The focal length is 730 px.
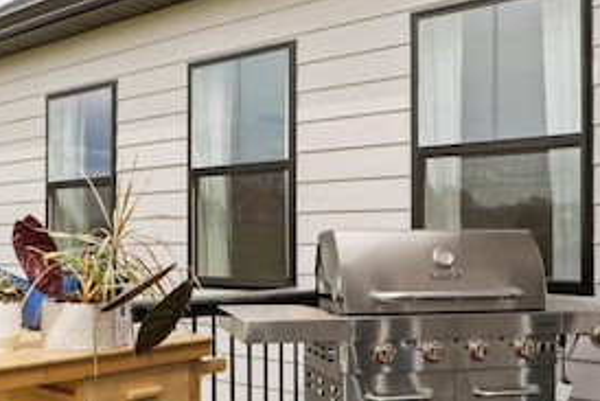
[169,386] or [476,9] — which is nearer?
[169,386]

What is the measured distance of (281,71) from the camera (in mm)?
4245

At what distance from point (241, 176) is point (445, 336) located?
2.18m

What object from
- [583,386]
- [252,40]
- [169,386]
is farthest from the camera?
[252,40]

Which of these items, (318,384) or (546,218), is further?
(546,218)

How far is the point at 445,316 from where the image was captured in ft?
8.14

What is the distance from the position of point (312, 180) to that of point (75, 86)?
2278 mm

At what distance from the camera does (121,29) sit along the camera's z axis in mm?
5075

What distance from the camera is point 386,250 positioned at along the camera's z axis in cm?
253

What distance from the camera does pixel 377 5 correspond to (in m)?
3.88

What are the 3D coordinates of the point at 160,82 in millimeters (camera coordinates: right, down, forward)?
(-922, -770, 4821)

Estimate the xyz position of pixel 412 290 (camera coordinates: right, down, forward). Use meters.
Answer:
(0.38, 0.31, 2.51)

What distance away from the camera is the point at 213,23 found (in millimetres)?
4552

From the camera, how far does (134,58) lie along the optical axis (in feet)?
16.4

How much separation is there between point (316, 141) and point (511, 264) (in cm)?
166

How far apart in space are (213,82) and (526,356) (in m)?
2.72

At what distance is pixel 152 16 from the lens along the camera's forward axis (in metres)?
4.88

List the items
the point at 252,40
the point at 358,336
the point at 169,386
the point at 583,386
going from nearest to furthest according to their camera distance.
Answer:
the point at 169,386 < the point at 358,336 < the point at 583,386 < the point at 252,40

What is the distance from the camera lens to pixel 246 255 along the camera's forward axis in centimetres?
434

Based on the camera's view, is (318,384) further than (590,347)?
No

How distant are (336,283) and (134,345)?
95 cm

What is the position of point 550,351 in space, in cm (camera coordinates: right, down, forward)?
(88, 54, 259)

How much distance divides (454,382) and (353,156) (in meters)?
1.67
